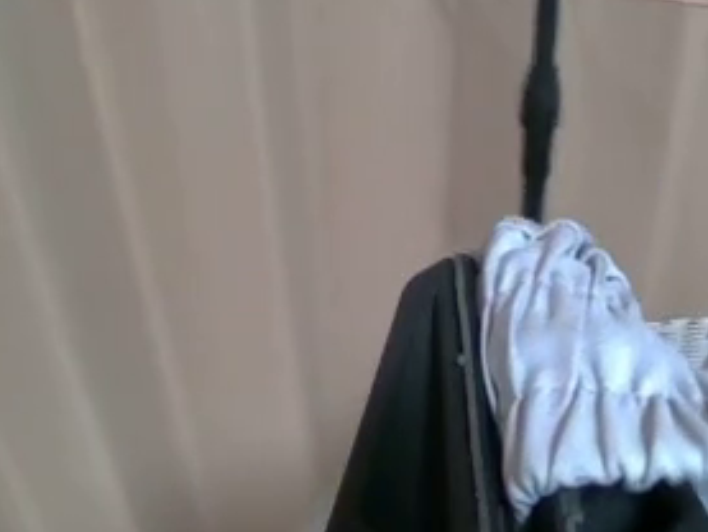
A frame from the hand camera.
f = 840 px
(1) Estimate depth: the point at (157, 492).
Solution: 0.885 meters
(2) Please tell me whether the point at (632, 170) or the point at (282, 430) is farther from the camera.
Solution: The point at (632, 170)
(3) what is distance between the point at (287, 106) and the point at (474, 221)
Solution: 0.291 meters
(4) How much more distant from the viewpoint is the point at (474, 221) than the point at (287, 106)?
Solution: 0.187 meters
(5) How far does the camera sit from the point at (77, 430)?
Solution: 0.783 meters
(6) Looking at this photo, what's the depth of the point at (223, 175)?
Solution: 0.756 meters
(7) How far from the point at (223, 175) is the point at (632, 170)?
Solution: 0.561 meters
